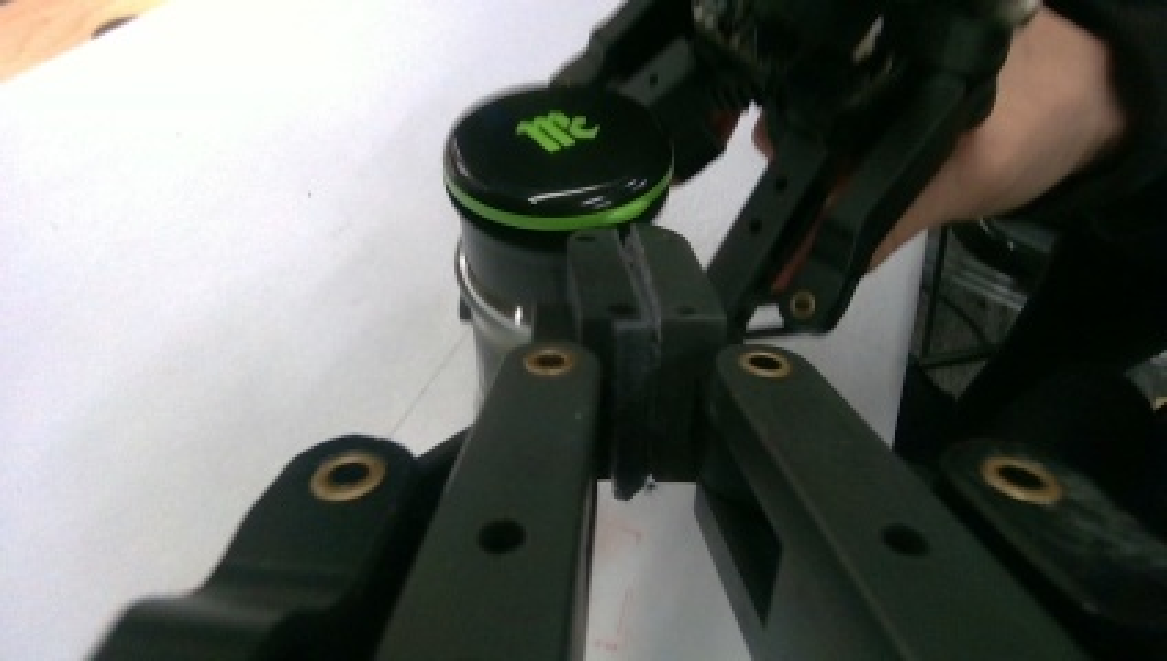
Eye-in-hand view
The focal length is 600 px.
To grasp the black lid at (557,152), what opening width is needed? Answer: Roughly 4.1 centimetres.
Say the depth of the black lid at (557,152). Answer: 11.0 centimetres, roughly.
